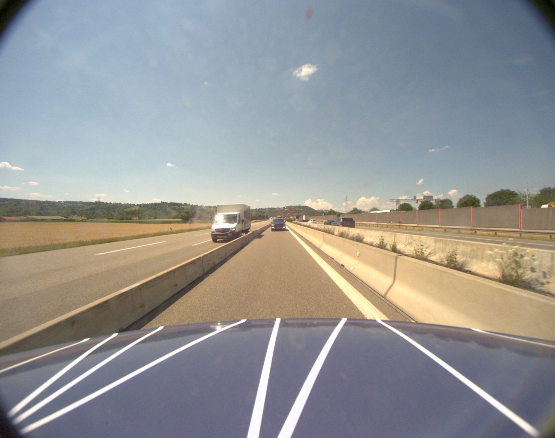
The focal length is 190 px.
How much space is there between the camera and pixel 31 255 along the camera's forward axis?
11.3 meters

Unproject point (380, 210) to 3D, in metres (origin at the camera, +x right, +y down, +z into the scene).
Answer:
(36.52, -3.67, 69.98)

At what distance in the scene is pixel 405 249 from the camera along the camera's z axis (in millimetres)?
7959

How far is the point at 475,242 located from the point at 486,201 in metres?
86.7

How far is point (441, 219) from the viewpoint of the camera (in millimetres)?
36281

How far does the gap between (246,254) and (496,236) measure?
2546cm

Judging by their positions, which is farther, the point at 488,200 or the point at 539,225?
the point at 488,200

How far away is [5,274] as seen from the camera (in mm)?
7020

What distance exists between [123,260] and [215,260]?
18.4 feet

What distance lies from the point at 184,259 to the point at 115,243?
495 inches

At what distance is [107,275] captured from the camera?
6.45 m

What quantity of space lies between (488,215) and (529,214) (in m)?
4.66

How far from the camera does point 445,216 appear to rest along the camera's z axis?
116ft

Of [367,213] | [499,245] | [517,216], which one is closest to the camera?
[499,245]

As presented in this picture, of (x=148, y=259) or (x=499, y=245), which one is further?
(x=499, y=245)

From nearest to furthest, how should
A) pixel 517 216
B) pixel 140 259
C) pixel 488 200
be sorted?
1. pixel 140 259
2. pixel 517 216
3. pixel 488 200

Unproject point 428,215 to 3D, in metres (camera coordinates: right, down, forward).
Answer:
(30.38, -1.23, 39.60)

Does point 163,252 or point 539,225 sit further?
point 539,225

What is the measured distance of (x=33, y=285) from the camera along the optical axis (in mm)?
5700

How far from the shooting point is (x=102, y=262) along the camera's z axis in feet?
28.9

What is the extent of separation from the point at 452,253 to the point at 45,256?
62.6 feet

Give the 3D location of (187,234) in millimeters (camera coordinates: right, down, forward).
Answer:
(-12225, 1750, 26057)

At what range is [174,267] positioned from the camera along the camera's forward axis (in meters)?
7.45
